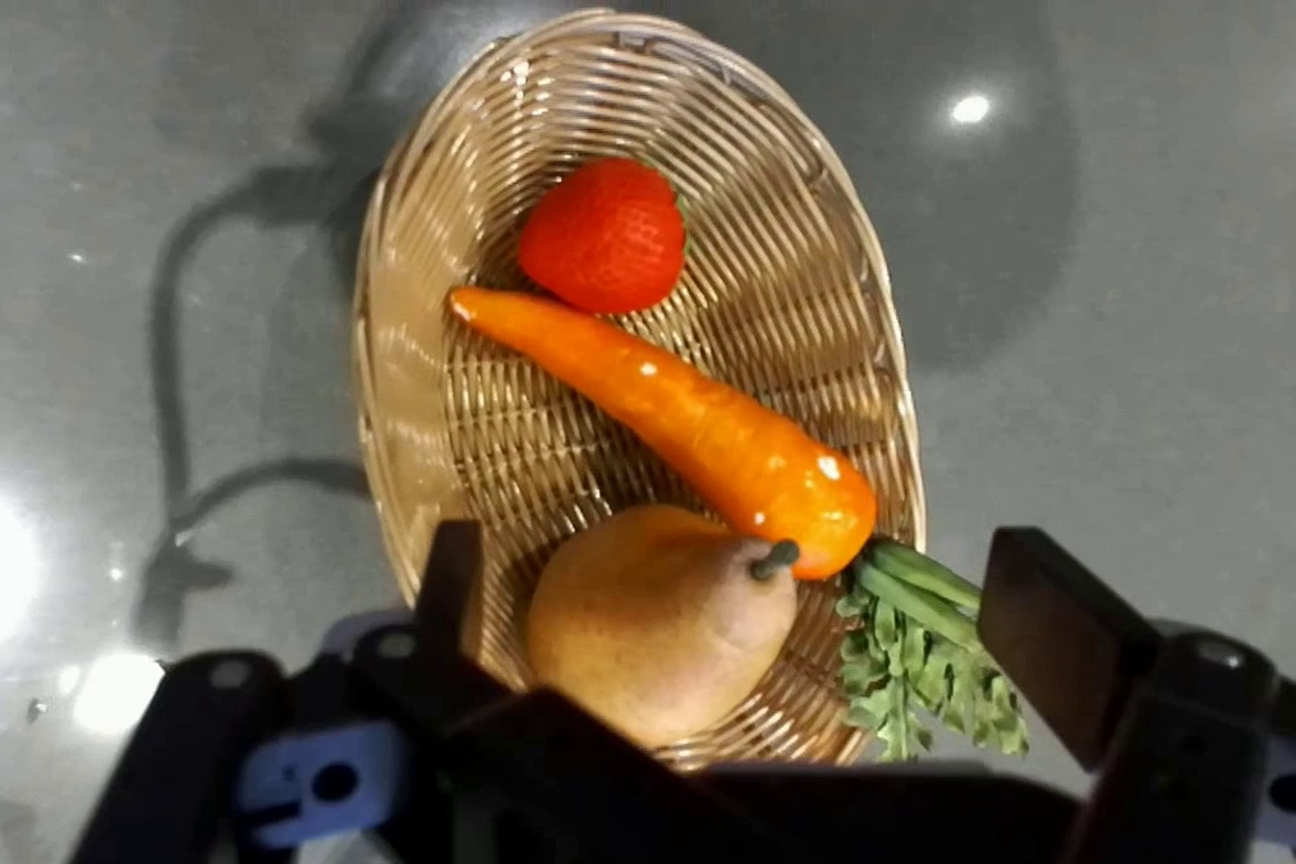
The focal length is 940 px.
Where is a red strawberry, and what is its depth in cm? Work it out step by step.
Location: (605, 237)
Edges: (520, 236), (685, 236)
Apparent size = 685 − 520 = 165 px
True size ≈ 4.6 cm
Depth = focal length × true size ÷ apparent size = 940 × 4.6 ÷ 165 = 26.2 cm
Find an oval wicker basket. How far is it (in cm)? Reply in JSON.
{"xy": [404, 372], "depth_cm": 25.2}
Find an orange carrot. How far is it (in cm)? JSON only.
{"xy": [669, 410], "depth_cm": 27.0}
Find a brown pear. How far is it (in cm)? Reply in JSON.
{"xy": [642, 626], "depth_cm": 22.7}
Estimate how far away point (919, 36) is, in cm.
34.3
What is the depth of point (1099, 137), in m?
0.377
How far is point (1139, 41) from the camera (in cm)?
38.3
